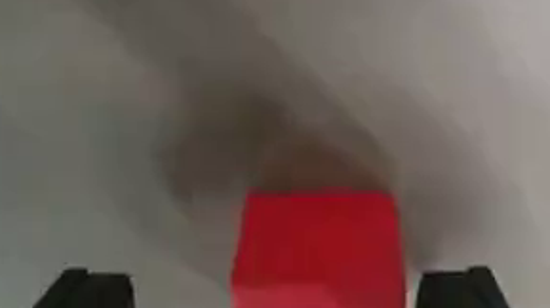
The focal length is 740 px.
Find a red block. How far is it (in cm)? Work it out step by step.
Pixel: (318, 276)
Edges: (233, 303), (404, 303)
Apparent span = 404 - 233 = 171 px
Actual span ≈ 3.3 cm
Depth = focal length · actual span / apparent span = 740 · 3.3 / 171 = 14.3 cm
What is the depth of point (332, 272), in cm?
14.5
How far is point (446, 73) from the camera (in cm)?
16.4
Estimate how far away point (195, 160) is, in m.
0.170
